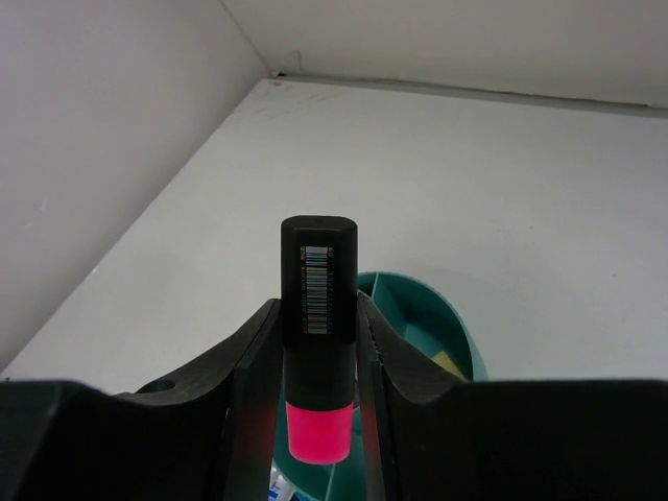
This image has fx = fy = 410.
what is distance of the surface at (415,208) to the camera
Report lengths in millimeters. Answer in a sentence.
I'd estimate 431 mm.
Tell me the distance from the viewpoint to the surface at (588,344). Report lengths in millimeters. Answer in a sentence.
I'd say 290 mm.
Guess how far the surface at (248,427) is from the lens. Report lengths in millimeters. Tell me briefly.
About 78 mm.
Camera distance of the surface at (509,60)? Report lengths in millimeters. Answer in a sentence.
That's 443 mm.
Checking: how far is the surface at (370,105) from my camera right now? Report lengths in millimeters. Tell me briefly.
Roughly 566 mm.
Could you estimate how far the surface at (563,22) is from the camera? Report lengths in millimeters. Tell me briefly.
About 375 mm from the camera.
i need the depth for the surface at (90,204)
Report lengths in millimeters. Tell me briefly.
Estimated at 676 mm.
